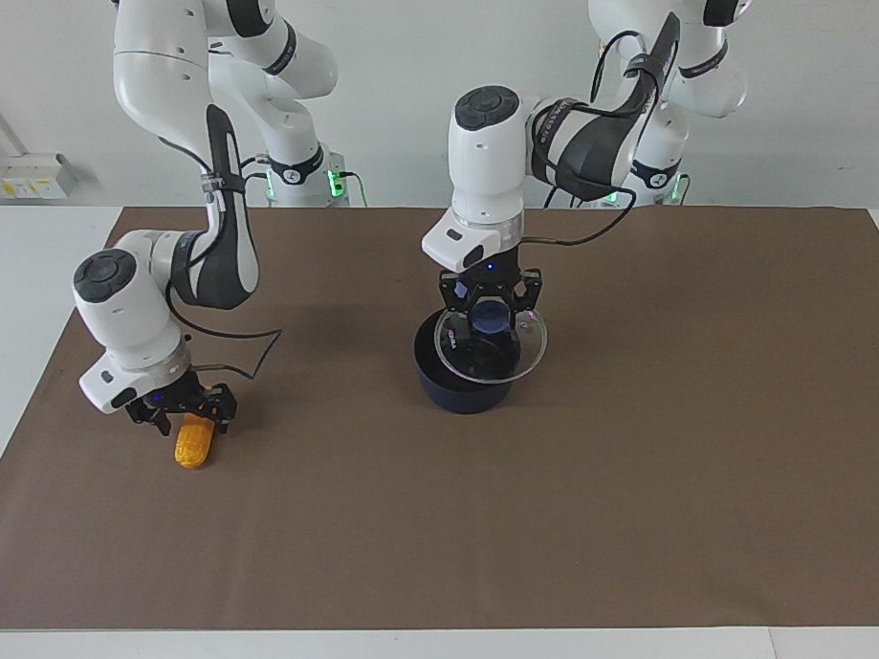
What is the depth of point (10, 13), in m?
1.518
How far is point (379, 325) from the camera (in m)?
1.069
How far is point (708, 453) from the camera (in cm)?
92.3
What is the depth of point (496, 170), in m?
0.622
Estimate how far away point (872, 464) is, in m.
0.920
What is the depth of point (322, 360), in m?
1.022
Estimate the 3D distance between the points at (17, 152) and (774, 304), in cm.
217.7
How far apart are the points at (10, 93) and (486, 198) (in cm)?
176.4
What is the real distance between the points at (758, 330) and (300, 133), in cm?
97.7
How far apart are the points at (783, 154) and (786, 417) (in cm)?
131.2
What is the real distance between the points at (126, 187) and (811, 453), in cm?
210.9
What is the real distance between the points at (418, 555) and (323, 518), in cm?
15.0
